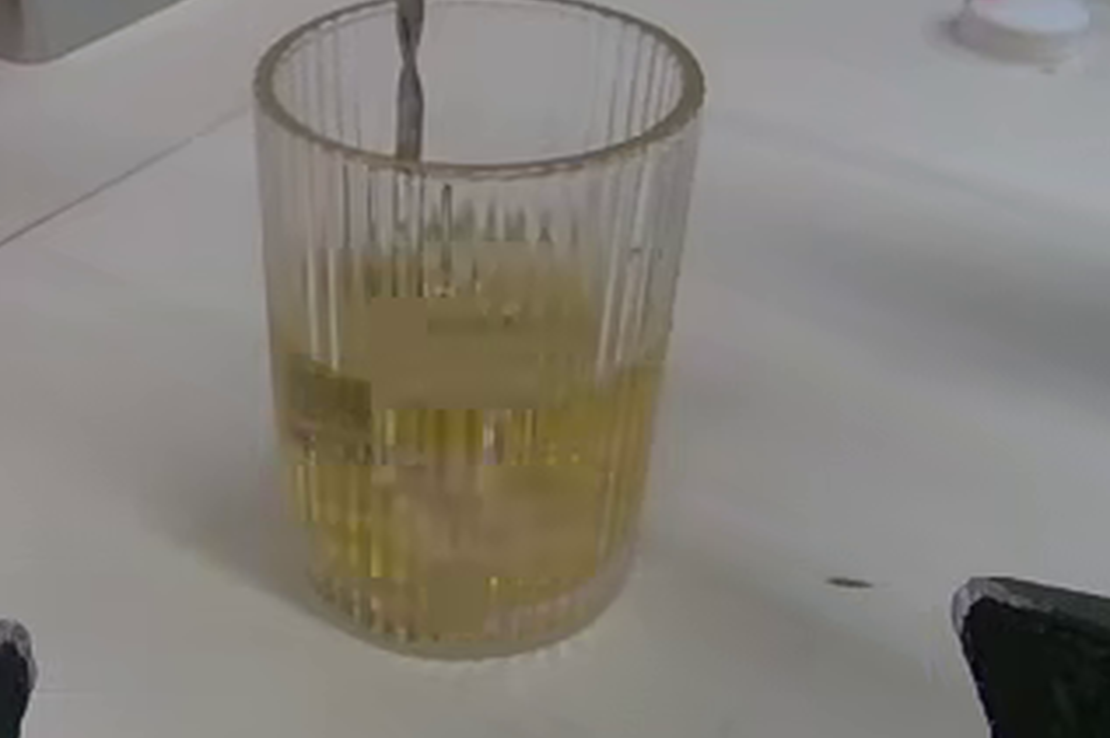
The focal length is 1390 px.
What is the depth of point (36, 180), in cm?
39.1
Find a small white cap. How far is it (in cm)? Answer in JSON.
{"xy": [1013, 22], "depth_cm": 42.6}
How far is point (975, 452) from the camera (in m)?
0.281
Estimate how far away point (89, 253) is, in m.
0.360
